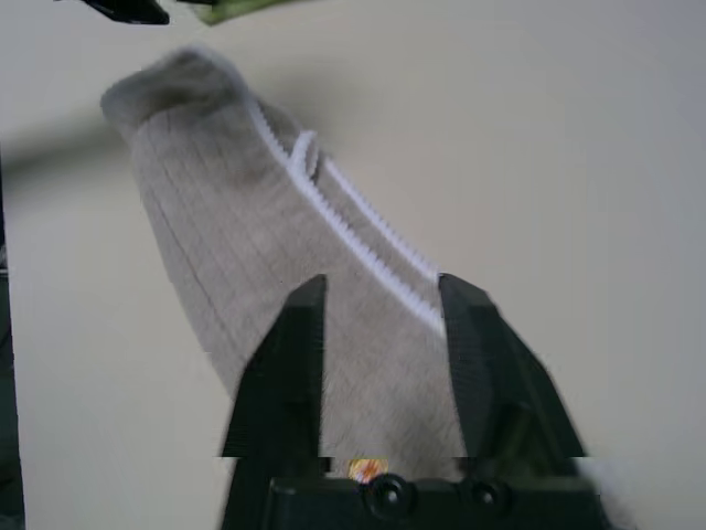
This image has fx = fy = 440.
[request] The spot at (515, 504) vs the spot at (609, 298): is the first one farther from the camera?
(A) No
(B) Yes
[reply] (A)
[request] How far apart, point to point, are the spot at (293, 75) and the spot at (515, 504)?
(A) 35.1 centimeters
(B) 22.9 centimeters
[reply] (A)
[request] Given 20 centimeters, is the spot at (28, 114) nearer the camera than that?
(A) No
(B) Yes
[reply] (A)
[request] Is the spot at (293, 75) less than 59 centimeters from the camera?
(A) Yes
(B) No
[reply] (A)
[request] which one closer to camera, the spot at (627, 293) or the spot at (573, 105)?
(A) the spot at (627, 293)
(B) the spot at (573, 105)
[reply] (A)
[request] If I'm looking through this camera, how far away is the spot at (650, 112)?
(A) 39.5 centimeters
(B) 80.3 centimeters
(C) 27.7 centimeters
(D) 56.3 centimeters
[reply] (C)
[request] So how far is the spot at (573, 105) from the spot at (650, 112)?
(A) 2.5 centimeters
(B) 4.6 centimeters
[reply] (B)
